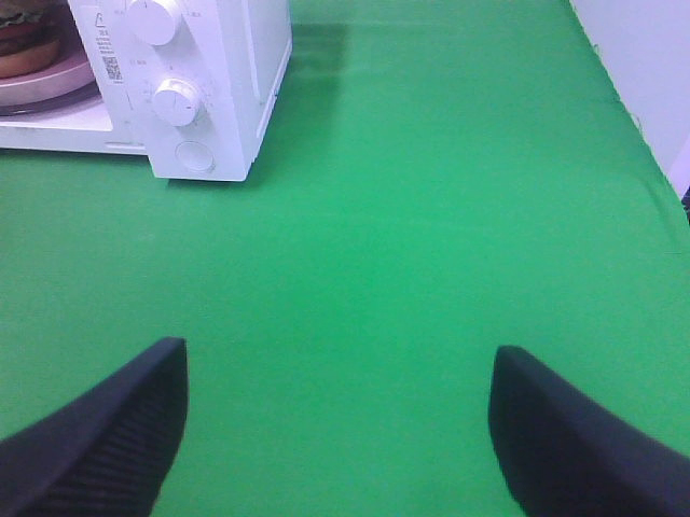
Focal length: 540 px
Q: What's the extra depth of pixel x=589, y=96 beyond pixel x=520, y=261? No need to be exact. Say it as you would aloud.
A: Eighteen centimetres
Q: What's the extra depth of pixel x=321, y=85 beyond pixel x=674, y=410? No need to be exact. Say it as you would aloud.
A: Thirty-one centimetres
Q: What's the extra depth of pixel x=194, y=240 beyond pixel x=687, y=382? No need to be exact. Say it as you would aloud.
A: Eleven centimetres
Q: Now find how far pixel x=435, y=276 is from pixel x=321, y=85. No need to be exact. Say it as you would aloud.
A: Thirty-four centimetres
Q: Measure how far the microwave at x=216, y=75 and pixel x=520, y=261 are from each other. No need to be exact. Say it as you would aloud.
A: Thirty-one centimetres
Q: The microwave at x=216, y=75 closer than 30 centimetres to the lens? (Y/N)
A: N
